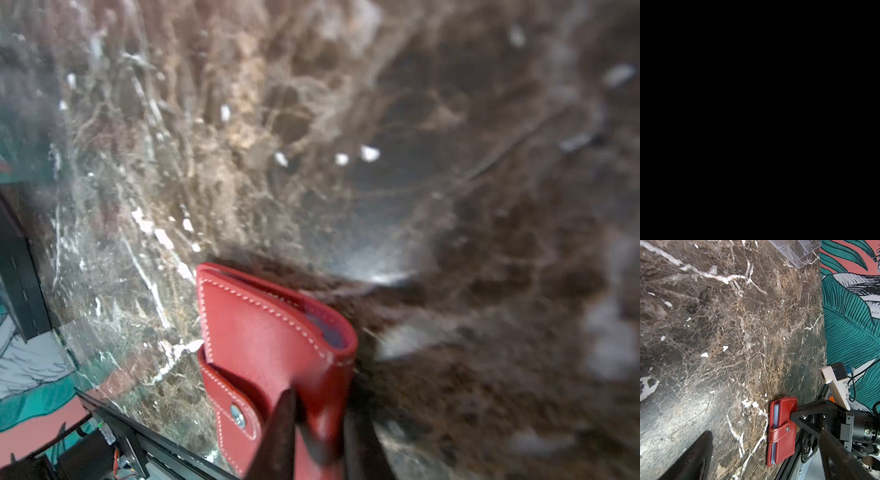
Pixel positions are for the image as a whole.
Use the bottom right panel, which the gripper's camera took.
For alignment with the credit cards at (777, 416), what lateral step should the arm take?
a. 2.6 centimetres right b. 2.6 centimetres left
a. 2.6 centimetres right
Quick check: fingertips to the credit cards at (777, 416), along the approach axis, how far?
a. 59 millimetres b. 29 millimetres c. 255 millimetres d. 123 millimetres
d. 123 millimetres
